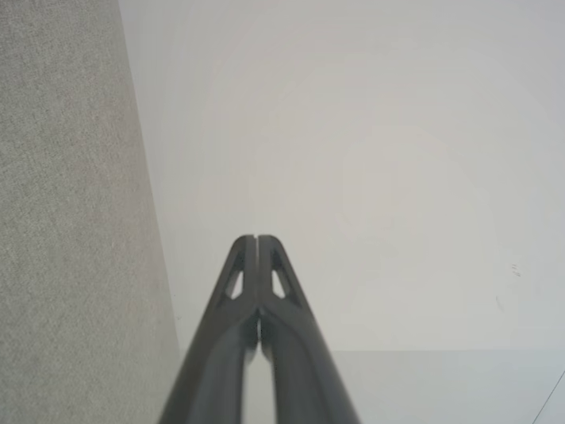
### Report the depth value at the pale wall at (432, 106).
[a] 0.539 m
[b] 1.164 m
[a]

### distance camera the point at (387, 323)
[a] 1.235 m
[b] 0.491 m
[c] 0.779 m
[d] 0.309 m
[c]

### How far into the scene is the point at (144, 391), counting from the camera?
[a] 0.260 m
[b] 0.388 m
[b]

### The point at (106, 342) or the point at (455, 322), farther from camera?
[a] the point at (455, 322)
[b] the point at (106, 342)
[a]

